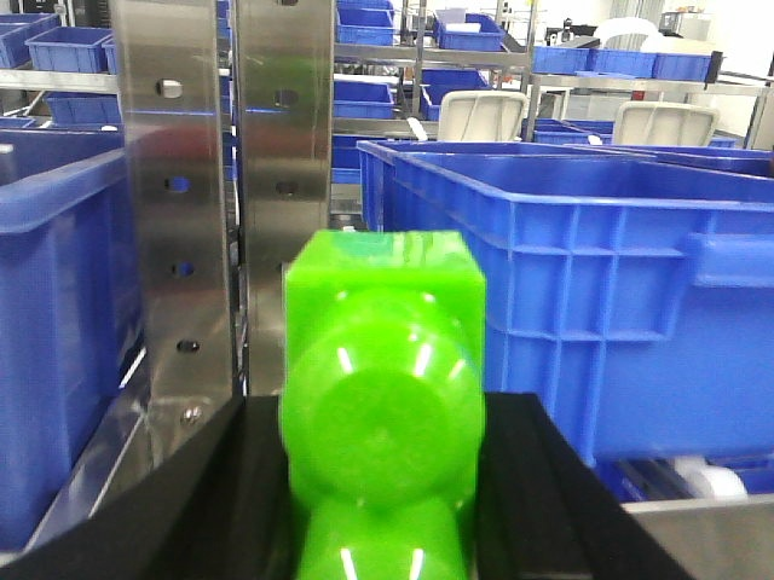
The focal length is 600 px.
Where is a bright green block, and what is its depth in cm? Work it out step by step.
Location: (385, 302)
Opposite edges: (279, 405), (484, 405)
Apparent size = 484 - 279 = 205 px
True size ≈ 2.9 cm
Depth = focal length · true size / apparent size = 600 · 2.9 / 205 = 8.5 cm
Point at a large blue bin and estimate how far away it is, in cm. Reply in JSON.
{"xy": [581, 278], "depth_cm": 33.2}
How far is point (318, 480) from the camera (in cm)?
8.1
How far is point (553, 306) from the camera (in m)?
0.337
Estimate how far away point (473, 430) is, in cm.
8.5
